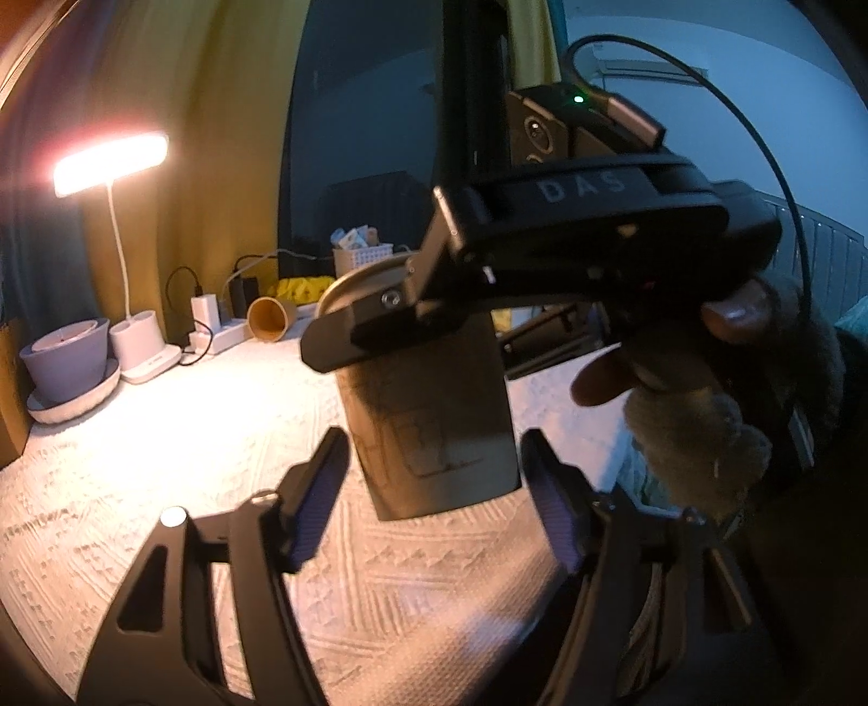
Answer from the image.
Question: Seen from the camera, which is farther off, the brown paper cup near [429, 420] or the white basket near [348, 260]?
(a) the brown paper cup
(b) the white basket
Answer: b

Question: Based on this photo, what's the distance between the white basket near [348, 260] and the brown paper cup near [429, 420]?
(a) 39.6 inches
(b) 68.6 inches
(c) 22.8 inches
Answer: c

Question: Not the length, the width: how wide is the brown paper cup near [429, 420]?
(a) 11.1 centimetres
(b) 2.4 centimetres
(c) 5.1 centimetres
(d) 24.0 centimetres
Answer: c

